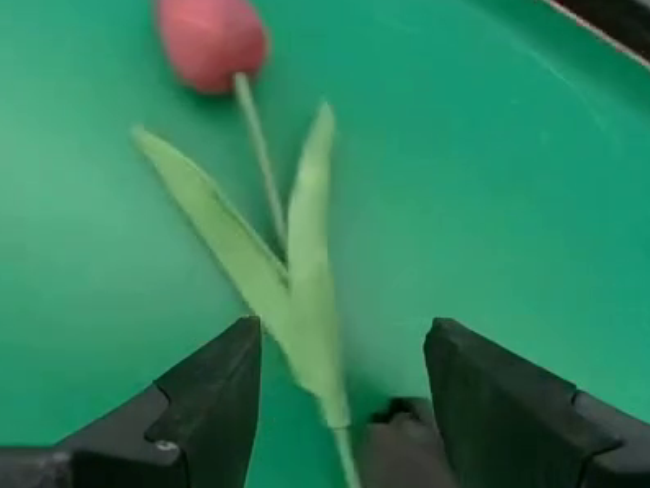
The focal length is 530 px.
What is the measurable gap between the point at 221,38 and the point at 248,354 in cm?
11.5

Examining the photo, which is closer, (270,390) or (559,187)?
(270,390)

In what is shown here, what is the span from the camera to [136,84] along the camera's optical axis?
0.183m

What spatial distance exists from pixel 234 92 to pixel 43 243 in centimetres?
8.4

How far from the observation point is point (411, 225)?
0.194 meters

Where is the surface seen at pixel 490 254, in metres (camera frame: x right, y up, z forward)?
(0.059, -0.004, 0.198)

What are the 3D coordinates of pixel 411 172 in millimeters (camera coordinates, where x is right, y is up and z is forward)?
(31, 26, 198)

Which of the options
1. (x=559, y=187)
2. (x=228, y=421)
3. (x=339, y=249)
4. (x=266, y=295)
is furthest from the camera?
(x=559, y=187)

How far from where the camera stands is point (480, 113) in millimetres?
208

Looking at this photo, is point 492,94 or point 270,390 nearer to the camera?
point 270,390

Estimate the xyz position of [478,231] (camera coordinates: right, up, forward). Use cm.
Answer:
(5.6, 0.4, 19.9)

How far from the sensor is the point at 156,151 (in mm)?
176

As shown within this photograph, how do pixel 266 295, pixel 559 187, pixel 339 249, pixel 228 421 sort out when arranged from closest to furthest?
pixel 228 421
pixel 266 295
pixel 339 249
pixel 559 187

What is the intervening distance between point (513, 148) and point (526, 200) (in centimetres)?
2.1

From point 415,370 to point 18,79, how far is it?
0.170 meters

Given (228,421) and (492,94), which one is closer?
(228,421)

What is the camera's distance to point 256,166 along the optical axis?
0.611 ft

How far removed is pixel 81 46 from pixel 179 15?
0.144 feet

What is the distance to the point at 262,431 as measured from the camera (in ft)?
0.556

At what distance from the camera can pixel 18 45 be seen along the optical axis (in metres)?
0.178

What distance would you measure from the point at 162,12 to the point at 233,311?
101mm

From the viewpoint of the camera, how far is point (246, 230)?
16.8 cm

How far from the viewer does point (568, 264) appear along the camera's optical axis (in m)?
0.204
